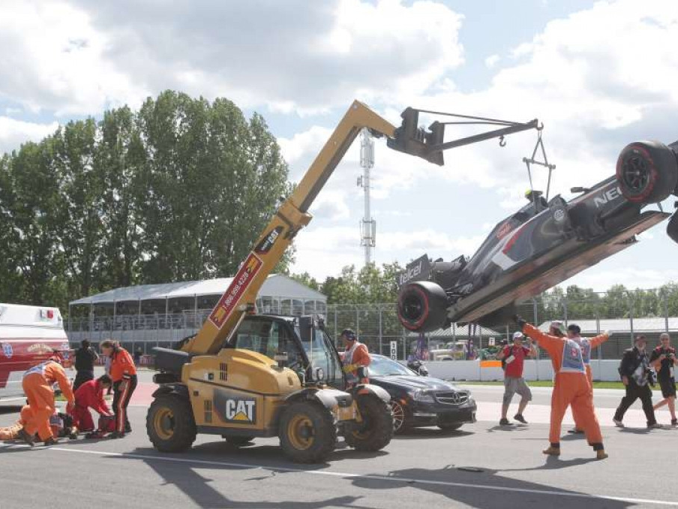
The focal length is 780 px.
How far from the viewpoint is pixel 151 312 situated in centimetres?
5277

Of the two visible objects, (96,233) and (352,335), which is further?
(96,233)

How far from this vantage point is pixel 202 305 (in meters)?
48.1

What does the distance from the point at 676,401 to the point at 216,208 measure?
137 ft

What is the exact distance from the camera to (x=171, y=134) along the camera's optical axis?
191 ft

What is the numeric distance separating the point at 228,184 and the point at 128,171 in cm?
821

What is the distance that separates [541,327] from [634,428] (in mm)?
15772

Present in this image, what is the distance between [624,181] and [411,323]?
12.0ft

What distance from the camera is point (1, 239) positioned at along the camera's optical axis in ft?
199

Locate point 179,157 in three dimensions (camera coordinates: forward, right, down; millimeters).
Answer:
(57665, -11792, -7189)

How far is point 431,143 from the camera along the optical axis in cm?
1070

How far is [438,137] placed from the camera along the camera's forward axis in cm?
1066

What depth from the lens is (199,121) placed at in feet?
191

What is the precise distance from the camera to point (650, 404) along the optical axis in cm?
1423

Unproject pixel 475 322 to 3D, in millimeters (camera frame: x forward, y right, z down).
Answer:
(11955, 2104, 1049)

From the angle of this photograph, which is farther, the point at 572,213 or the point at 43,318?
the point at 43,318

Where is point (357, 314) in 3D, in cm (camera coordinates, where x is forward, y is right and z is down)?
(3446, 82, 268)

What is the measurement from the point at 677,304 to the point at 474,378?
8.32 meters

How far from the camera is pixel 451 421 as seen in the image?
44.2 ft

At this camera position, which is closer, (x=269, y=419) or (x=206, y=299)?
(x=269, y=419)

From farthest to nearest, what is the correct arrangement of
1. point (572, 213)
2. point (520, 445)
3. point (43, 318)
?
point (43, 318) > point (520, 445) > point (572, 213)

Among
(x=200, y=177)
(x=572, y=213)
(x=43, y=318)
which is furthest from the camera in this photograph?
(x=200, y=177)

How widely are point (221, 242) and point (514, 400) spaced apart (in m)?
38.6
